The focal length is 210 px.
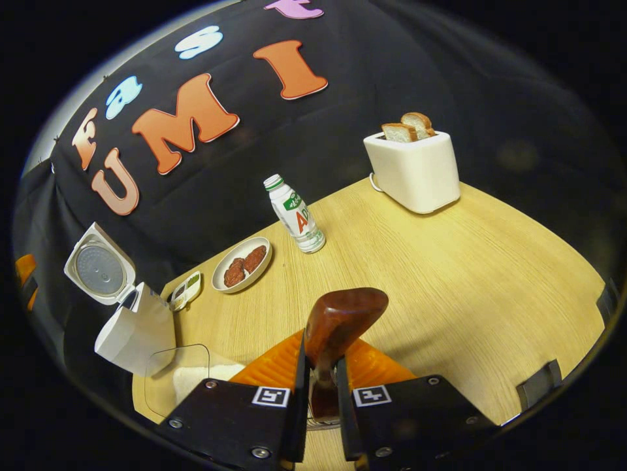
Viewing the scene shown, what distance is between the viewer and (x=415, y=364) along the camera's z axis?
16.7 cm

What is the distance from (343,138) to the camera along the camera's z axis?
615 millimetres

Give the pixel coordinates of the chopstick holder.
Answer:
(324, 422)

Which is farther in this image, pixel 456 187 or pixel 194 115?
pixel 194 115

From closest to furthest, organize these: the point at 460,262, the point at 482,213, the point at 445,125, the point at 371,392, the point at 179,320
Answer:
the point at 371,392, the point at 460,262, the point at 482,213, the point at 179,320, the point at 445,125

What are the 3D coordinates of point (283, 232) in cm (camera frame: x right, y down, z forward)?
(-8.8, -1.0, 60.2)

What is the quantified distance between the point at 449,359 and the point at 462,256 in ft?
0.562

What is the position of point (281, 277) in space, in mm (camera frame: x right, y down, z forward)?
(-68, 100, 426)

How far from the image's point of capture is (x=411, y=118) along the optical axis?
0.994 feet

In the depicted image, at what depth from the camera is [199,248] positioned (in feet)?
2.563

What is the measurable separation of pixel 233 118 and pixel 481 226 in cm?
72.4

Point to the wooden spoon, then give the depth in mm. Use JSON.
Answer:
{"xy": [337, 327], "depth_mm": 79}

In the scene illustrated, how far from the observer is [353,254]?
38.3 cm

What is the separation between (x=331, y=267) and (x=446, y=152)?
0.316m

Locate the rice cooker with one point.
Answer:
(128, 320)

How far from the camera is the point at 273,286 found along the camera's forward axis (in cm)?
41.4

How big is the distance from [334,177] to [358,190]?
13.3 centimetres

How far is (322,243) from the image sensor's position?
1.463 feet

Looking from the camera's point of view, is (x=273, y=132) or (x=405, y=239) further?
(x=273, y=132)

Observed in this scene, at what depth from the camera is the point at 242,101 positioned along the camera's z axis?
502 mm
